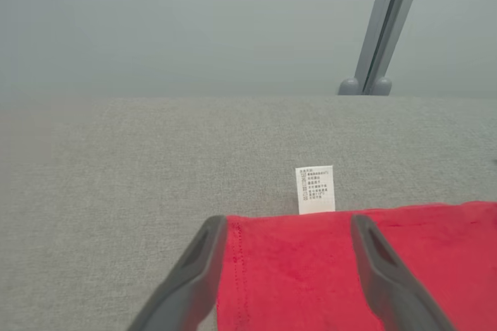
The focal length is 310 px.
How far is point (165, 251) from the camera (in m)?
0.196
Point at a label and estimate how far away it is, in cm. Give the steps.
Pixel: (315, 189)
Edge pixels: (313, 166), (317, 212)
Size in the image = √((317 - 313)² + (212 - 166)²) = 46 px
Real size ≈ 3.2 cm
Distance from the camera = focal length × real size / size in the image = 310 × 3.2 / 46 = 21.6 cm
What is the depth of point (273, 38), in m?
0.541
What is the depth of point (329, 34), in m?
0.551
